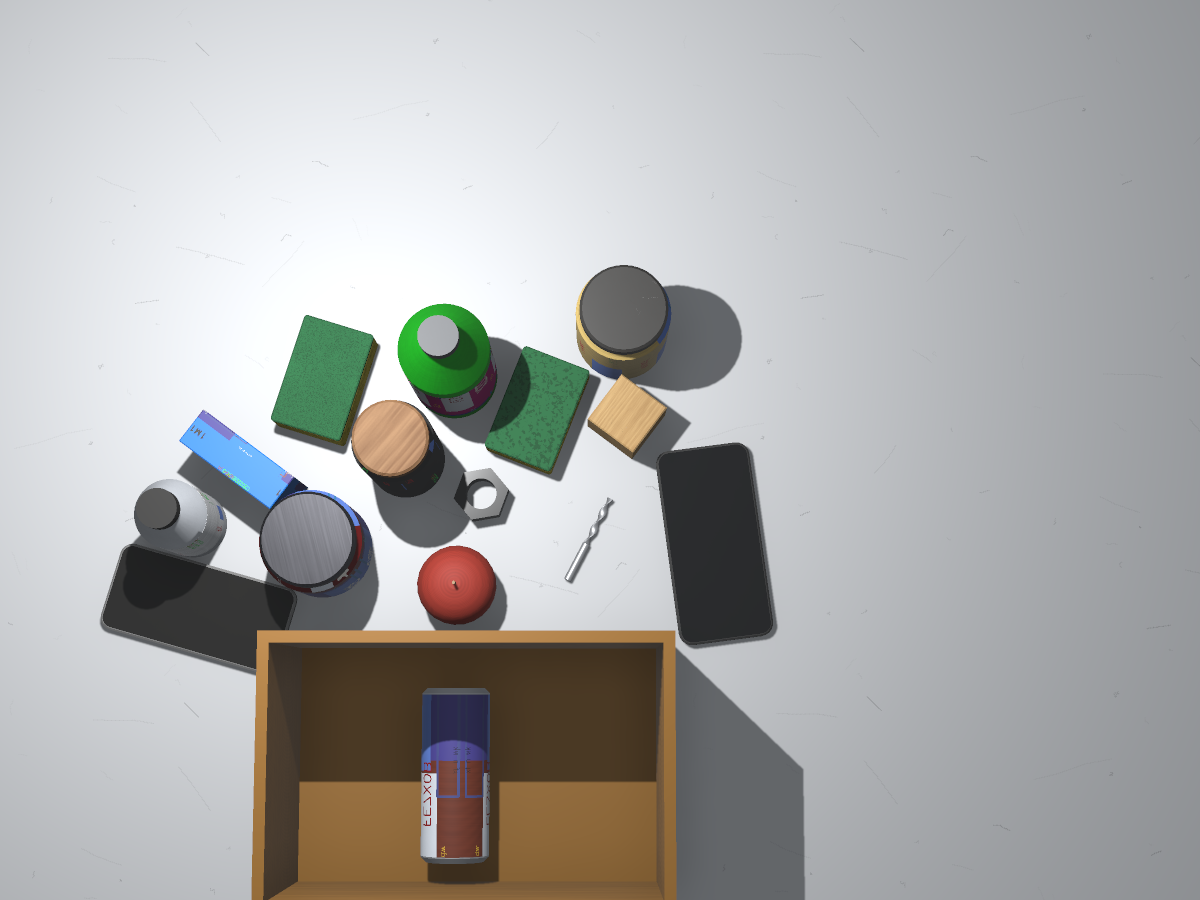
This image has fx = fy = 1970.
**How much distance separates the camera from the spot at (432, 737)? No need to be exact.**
Roughly 1.5 meters

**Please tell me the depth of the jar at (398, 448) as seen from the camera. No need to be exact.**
Roughly 1.5 meters

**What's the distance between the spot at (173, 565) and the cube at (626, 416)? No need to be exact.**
Roughly 0.4 meters

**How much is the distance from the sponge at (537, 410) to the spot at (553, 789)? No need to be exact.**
Roughly 0.3 meters

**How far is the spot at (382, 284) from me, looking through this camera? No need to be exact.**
Roughly 1.6 meters

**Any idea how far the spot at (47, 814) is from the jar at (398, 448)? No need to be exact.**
Roughly 0.4 meters

